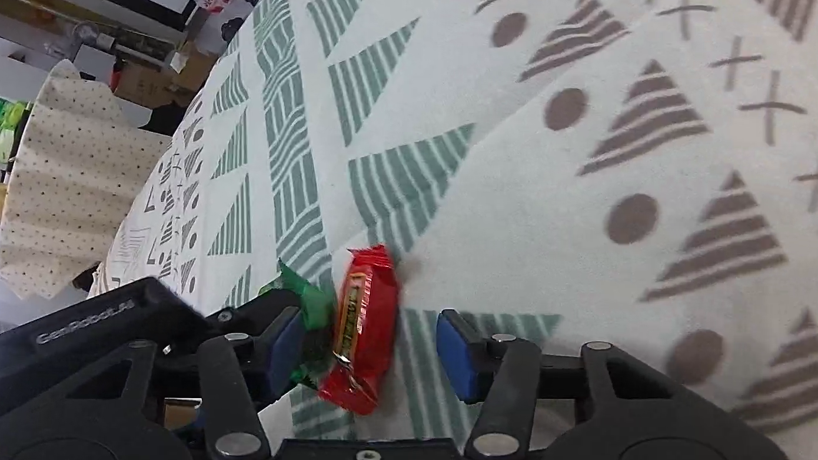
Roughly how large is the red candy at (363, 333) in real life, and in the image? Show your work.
Physical span ~ 6.8 cm
Opposite edges: (347, 410), (383, 245)
Span in the image = sqrt((383 - 347)**2 + (410 - 245)**2) = 169 px
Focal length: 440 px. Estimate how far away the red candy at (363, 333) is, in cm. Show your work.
Depth = focal length * physical span / span in the image = 440 * 6.8 / 169 = 17.7 cm
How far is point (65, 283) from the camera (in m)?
0.813
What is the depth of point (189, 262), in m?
0.371
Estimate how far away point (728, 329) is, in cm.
8.2
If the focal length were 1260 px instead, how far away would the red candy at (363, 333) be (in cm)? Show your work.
Depth = focal length * physical span / span in the image = 1260 * 6.8 / 169 = 50.7 cm
